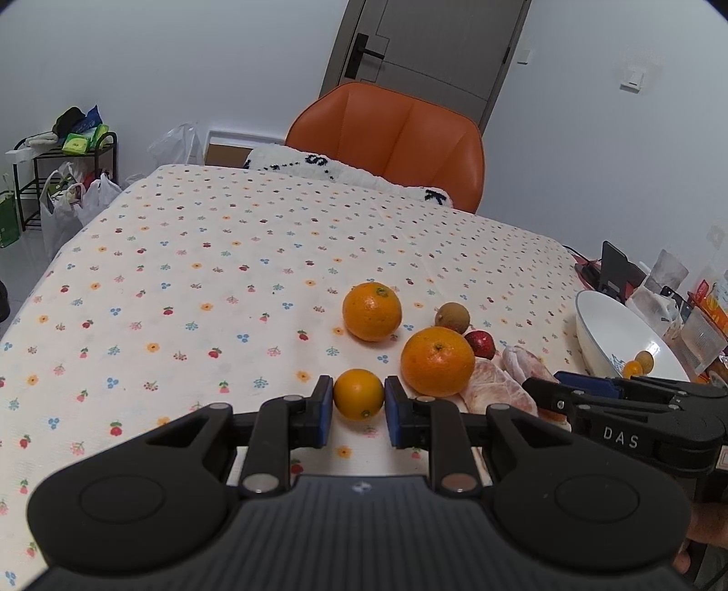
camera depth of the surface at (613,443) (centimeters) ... 12.2
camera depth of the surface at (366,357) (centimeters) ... 21.0
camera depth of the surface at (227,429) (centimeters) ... 8.9
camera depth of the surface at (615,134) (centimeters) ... 82.4
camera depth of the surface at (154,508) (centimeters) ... 4.5
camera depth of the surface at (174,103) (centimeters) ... 121.8
